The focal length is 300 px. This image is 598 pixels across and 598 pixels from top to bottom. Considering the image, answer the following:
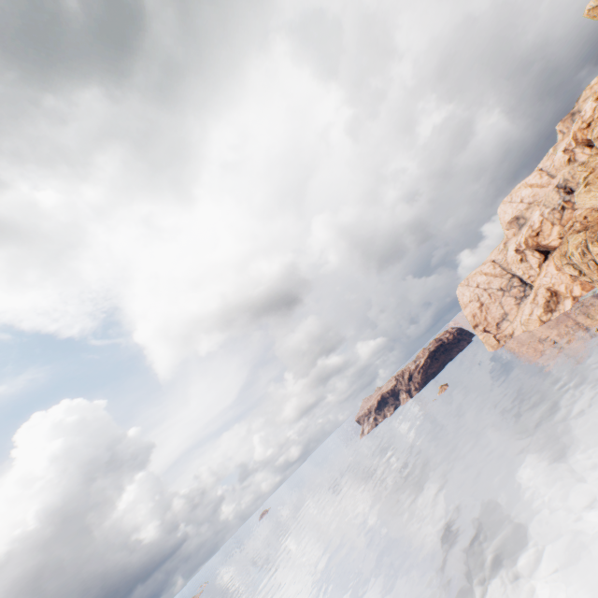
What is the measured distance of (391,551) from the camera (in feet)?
202

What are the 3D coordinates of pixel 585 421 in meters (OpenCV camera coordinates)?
(45.53, 19.53, 47.53)

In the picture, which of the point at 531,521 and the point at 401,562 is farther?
the point at 401,562

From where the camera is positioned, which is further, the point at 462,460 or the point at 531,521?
the point at 462,460

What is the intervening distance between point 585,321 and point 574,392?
32.2 meters

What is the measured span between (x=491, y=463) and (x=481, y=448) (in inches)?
336

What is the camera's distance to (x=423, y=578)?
157 feet

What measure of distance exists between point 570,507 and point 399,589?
31.2m

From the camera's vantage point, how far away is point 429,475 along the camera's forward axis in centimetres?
7631

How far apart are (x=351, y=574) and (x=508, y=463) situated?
43.0 meters

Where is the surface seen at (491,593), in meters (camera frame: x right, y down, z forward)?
(23.49, 35.89, 36.41)

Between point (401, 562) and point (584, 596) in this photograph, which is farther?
point (401, 562)

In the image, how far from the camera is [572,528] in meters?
35.0

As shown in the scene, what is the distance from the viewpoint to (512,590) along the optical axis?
34750 millimetres

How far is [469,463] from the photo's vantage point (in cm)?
6519

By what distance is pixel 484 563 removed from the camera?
4084 centimetres

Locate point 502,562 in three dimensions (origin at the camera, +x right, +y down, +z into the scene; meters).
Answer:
(26.42, 34.20, 38.88)

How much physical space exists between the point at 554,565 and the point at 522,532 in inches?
284

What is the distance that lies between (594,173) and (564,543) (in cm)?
8903

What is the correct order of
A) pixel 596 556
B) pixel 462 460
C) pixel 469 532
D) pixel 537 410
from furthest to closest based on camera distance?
pixel 462 460 → pixel 537 410 → pixel 469 532 → pixel 596 556

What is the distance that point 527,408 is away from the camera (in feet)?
212

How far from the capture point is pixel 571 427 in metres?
49.0

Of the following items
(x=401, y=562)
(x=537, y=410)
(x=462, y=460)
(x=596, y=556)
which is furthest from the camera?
(x=462, y=460)
